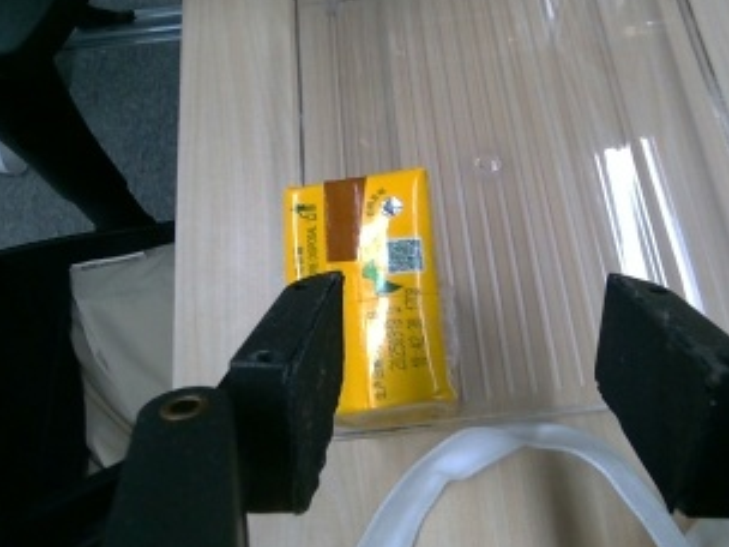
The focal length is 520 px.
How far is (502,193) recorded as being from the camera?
0.256 meters

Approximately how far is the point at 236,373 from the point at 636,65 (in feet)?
0.936

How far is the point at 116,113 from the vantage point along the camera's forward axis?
113.0cm

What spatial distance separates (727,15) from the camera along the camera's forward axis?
267 mm

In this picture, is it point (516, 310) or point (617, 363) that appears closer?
point (617, 363)

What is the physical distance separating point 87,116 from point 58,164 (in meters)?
0.785

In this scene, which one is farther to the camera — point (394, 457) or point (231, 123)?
point (231, 123)

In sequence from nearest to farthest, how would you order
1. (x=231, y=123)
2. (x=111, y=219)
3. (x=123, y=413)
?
(x=231, y=123), (x=123, y=413), (x=111, y=219)

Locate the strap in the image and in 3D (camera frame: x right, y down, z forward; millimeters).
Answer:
(471, 449), at (43, 70, 205)

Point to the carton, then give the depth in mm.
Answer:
(375, 281), 133 mm

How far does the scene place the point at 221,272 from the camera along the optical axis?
0.270 m

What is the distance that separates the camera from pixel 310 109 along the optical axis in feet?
0.957

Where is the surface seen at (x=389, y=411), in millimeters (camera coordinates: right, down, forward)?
(7, 35, 132)

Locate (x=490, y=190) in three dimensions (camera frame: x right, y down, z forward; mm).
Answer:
(64, -42, 258)

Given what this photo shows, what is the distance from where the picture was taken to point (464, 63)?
28.5cm

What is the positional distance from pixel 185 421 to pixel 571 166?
23.9cm

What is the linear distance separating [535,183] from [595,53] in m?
0.088

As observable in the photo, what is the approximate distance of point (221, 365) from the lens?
254 mm

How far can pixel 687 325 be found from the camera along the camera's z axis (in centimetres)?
7.3
